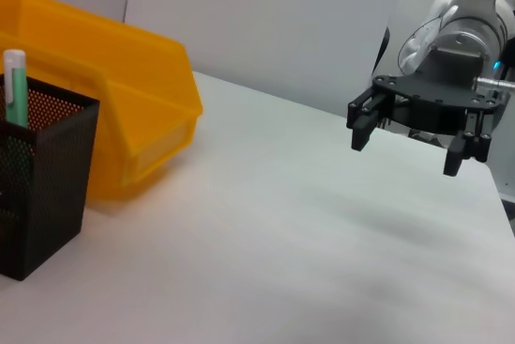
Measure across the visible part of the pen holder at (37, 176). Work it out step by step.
Actual size ≈ 12.1 cm
Edges: (49, 85), (49, 258)
Size in pixels = 258 - 85 = 173 px
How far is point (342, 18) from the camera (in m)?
0.869
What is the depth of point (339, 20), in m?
0.871
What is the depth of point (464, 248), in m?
0.578
